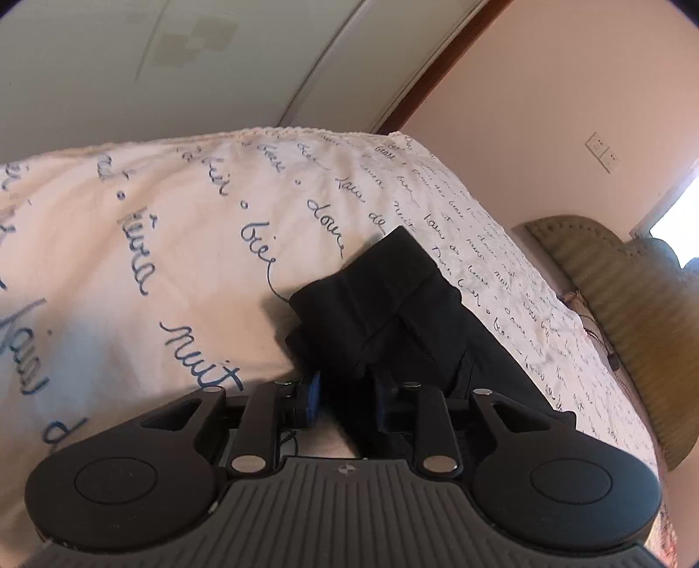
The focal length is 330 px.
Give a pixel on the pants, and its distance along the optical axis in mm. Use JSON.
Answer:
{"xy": [385, 306], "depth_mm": 186}

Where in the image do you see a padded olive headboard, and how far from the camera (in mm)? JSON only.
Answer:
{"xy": [621, 315], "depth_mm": 1145}

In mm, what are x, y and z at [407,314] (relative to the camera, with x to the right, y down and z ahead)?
(39, 11, 195)

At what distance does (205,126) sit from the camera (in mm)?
583

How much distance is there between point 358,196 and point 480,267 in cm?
19.6

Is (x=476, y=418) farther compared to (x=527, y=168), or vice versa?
(x=527, y=168)

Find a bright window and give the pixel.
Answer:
(677, 219)

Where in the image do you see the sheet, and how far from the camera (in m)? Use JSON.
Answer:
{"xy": [153, 245], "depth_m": 0.131}

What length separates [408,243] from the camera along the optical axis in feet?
0.785

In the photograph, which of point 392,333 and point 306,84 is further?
point 306,84

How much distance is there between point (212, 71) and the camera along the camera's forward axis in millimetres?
464

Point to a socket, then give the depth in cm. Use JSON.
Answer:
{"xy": [603, 149], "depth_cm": 96.2}

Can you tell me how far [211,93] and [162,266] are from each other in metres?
0.571

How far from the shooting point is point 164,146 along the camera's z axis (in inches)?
7.26

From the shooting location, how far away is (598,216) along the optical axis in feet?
3.561

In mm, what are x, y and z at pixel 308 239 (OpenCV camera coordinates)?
(-21, -36, 203)

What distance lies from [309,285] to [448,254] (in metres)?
0.221

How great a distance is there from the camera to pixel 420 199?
1.256 feet

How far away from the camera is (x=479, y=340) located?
0.230m

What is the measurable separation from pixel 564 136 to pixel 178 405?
153.9 cm

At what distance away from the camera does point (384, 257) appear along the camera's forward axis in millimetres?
219

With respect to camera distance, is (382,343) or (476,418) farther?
(382,343)
